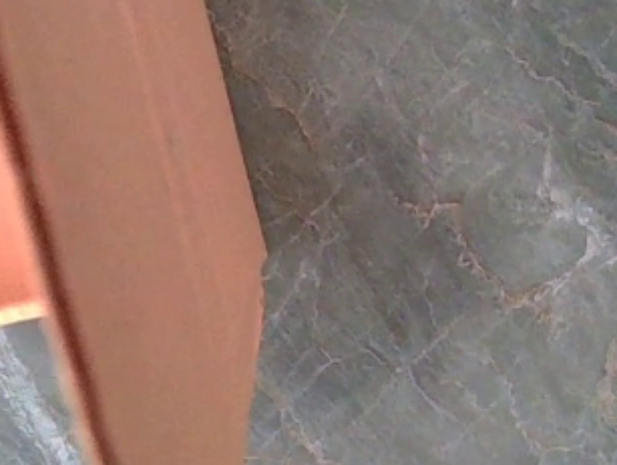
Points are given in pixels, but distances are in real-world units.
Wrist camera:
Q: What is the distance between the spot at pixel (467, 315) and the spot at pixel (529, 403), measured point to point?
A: Approximately 1.1 in
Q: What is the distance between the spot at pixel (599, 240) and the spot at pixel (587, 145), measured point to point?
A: Approximately 0.9 in
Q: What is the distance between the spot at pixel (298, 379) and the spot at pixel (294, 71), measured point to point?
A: Approximately 3.2 in
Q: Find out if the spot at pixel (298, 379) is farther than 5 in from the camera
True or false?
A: True
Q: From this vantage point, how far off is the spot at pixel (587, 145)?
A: Approximately 7.9 in
